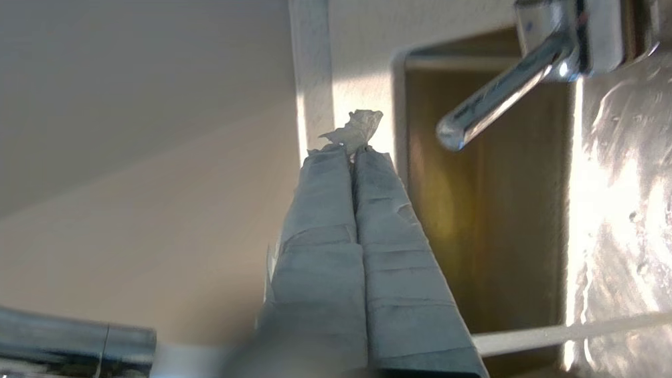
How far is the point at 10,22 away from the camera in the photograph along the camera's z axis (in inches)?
17.93

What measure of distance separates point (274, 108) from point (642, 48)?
461 mm

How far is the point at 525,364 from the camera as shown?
0.541 m

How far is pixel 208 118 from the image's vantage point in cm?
55.0

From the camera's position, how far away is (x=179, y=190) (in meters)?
0.548

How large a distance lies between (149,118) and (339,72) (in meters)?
0.246

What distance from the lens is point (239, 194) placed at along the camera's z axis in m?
0.579

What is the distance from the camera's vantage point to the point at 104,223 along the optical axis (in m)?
0.519

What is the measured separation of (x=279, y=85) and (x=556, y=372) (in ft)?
1.623

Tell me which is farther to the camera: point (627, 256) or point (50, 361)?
point (627, 256)

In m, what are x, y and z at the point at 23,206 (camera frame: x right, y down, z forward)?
(-0.368, 0.020, 0.484)

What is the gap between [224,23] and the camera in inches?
21.33

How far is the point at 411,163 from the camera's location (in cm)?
46.5

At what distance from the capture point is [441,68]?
0.440 metres

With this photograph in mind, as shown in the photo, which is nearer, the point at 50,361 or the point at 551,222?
the point at 50,361

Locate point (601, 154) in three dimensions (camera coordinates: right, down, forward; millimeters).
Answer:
(278, -37, 473)

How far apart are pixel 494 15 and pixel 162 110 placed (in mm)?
397

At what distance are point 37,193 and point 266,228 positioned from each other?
28.3 centimetres

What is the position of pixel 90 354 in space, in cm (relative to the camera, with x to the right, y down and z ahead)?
(-8.9, 6.0, 15.0)

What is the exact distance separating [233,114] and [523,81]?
455mm

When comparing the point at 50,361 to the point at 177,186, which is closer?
the point at 50,361
